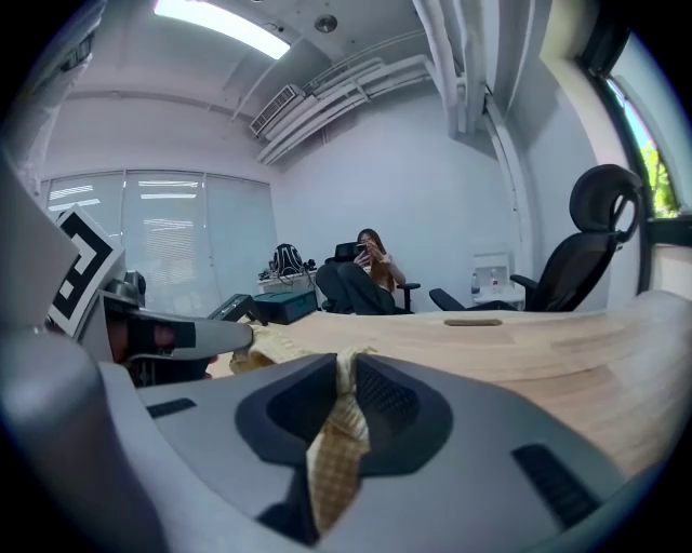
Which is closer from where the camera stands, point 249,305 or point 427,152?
point 249,305

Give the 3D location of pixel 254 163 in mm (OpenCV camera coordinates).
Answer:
(-1487, -1790, 2143)

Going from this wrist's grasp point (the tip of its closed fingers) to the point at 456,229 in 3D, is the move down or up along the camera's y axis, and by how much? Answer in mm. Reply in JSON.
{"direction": "up", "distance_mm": 474}

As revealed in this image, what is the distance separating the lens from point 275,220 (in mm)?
2524

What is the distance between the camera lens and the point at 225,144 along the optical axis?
170.3cm

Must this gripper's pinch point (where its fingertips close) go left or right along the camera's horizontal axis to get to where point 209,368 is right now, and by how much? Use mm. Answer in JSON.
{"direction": "left", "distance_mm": 245}

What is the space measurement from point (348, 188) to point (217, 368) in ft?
6.856

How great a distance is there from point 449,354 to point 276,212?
2889mm

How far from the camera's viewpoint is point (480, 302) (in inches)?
38.42

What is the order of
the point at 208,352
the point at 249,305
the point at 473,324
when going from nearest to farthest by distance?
the point at 208,352
the point at 473,324
the point at 249,305

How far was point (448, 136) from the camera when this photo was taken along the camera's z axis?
120.6cm

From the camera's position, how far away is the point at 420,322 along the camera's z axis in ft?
1.070

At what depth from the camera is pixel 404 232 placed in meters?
1.627

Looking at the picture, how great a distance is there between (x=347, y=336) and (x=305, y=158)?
109.80 inches

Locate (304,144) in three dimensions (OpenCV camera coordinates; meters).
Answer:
(-0.684, -2.116, 2.203)

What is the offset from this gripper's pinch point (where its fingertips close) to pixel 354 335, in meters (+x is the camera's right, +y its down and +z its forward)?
(0.023, 0.073, 0.214)

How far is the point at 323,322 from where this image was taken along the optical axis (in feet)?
1.361

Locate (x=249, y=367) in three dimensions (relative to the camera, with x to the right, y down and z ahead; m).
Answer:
(-0.097, 0.094, 0.136)

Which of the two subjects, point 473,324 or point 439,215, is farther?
point 439,215

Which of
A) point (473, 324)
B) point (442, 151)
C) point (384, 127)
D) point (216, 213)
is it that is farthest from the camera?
point (216, 213)

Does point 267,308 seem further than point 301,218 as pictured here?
No

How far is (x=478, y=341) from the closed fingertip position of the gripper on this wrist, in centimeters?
24.6

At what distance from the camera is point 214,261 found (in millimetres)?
1758

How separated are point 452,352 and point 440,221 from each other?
1.564 m

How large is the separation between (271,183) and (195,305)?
86.72 inches

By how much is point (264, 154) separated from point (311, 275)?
207.4cm

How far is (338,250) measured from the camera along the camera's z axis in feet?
4.721
